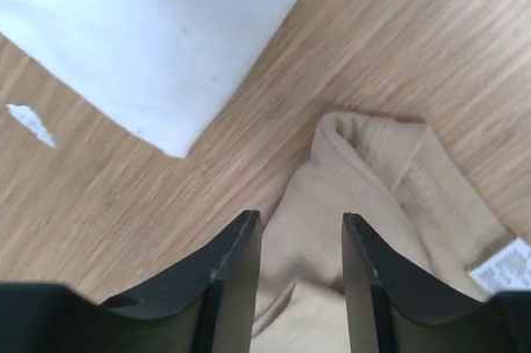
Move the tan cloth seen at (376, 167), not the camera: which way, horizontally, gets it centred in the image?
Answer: left
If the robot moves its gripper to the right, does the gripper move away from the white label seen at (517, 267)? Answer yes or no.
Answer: no
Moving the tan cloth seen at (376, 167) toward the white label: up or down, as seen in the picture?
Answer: down
